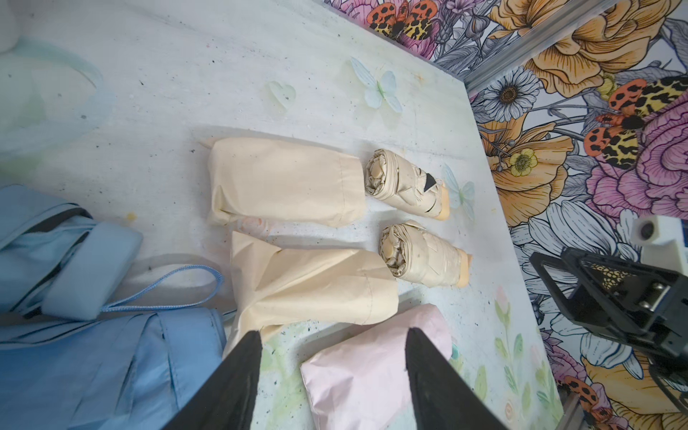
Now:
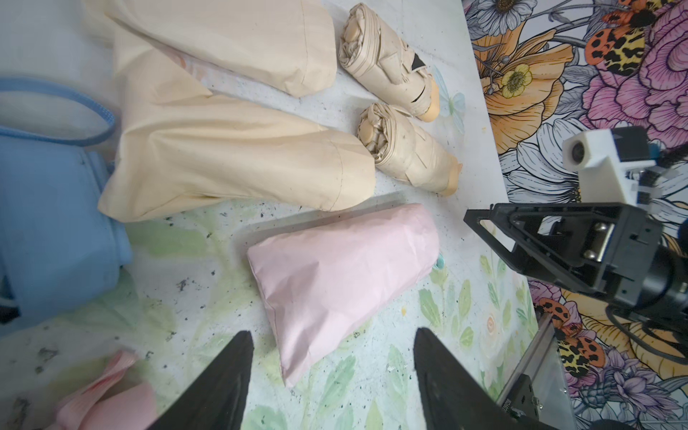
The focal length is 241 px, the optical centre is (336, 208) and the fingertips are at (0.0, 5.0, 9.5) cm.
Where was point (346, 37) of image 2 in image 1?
[372, 173]
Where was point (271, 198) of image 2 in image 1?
[319, 323]
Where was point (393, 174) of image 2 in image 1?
[410, 281]
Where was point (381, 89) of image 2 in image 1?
[399, 205]
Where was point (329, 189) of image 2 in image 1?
[361, 314]
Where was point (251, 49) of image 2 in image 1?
[306, 209]
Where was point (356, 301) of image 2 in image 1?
[382, 409]
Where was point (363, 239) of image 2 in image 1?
[387, 350]
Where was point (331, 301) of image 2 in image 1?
[363, 411]
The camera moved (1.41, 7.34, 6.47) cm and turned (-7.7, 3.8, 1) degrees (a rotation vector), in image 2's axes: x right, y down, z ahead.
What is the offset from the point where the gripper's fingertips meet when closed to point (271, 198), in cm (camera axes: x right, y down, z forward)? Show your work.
In image 1: (319, 323)
Lens distortion: small, but non-square pixels can throw off triangulation
Depth ≈ 15.9 cm
Right of the camera = (x − centre x) × depth / focal length = (271 − 336) × 15.9 / 241 = -4.3 cm
Down from the camera = (y − centre y) × depth / focal length = (198 − 208) × 15.9 / 241 = -0.7 cm
From the fingertips = (right, down, depth) − fingertips = (-4.3, -0.7, 15.9) − (0.0, 5.0, 9.5) = (-4.3, -5.7, 6.4) cm
Would closing now pinch that exact spot? no
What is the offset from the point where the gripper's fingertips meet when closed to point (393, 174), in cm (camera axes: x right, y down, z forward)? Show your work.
In image 1: (410, 281)
Lens distortion: small, but non-square pixels can throw off triangulation
Depth ≈ 24.0 cm
Right of the camera ≈ 5.6 cm
Down from the camera ≈ -3.1 cm
From the fingertips = (right, down, depth) − fingertips = (5.6, -3.1, 24.0) − (0.0, 5.0, 9.5) = (5.6, -8.1, 14.5) cm
Would closing now pinch that exact spot? no
